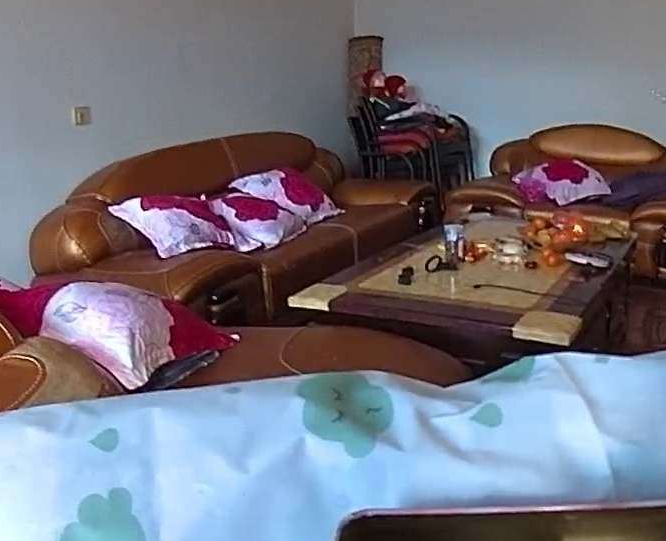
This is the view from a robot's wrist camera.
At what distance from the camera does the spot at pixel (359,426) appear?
The depth is 0.8 ft.
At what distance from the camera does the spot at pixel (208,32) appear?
The depth is 10.9 ft.
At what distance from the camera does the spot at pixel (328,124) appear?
The depth is 14.3 ft.
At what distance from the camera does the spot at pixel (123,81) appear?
The depth is 9.4 ft.
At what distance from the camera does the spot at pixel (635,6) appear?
The depth is 11.8 ft.
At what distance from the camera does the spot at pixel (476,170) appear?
The depth is 14.5 ft.
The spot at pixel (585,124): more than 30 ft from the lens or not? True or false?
false
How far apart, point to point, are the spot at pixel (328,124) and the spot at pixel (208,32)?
Around 4.2 ft, point to point.
